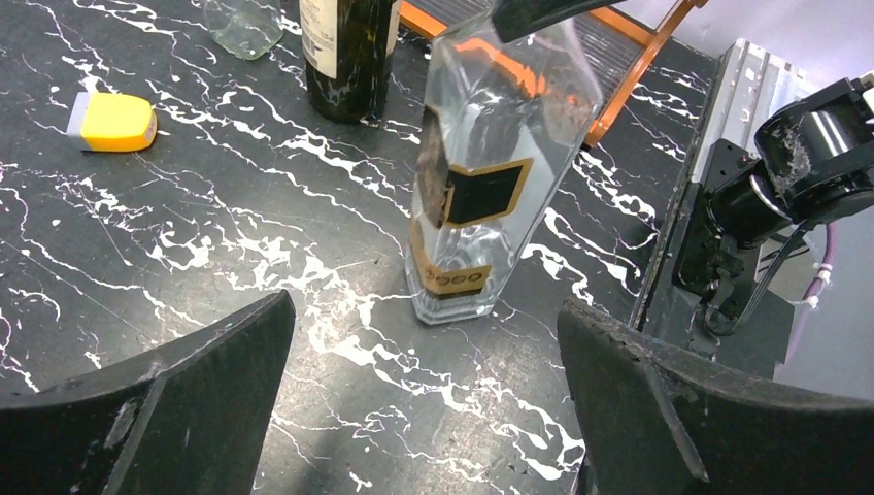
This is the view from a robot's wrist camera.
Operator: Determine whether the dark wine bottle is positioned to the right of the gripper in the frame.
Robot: No.
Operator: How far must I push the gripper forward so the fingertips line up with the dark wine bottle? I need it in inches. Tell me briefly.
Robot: Around 9.4in to go.
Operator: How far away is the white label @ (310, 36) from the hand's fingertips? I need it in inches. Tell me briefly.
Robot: Approximately 10.6in.
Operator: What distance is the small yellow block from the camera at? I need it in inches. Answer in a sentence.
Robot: I'd say 13.3in.
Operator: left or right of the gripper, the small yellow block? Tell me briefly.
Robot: Hmm, left.
